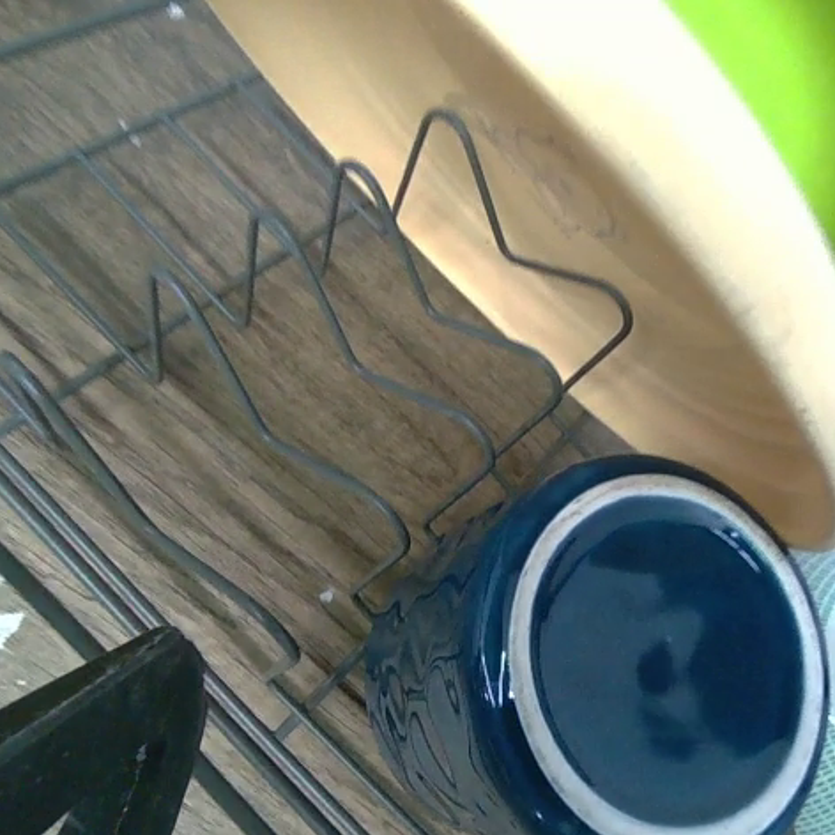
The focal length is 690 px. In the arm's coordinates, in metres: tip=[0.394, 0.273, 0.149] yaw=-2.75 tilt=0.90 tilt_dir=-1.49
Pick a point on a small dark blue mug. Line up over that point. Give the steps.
Small dark blue mug: pixel (632, 680)
Spot straight below the gripper: (462, 683)
Error right in the image: about 0.031 m
Error up in the image: about 0.001 m
Image right, in the arm's axes = (cos(yaw), sin(yaw)) = (cos(-2.75), sin(-2.75)) = (-0.924, -0.382)
Image up, in the arm's axes = (-sin(yaw), cos(yaw)) = (0.382, -0.924)
Move = error right * image right + error up * image up = 0.031 * (-0.924, -0.382) + 0.001 * (0.382, -0.924) = (-0.028, -0.013) m
Target = tip + move = (0.394, 0.273) + (-0.028, -0.013) = (0.366, 0.260) m
Length of the move = sqrt((-0.028)^2 + (-0.013)^2) = 0.031 m
Already lined up (within 0.02 m)? 0.031 >= 0.02, so no
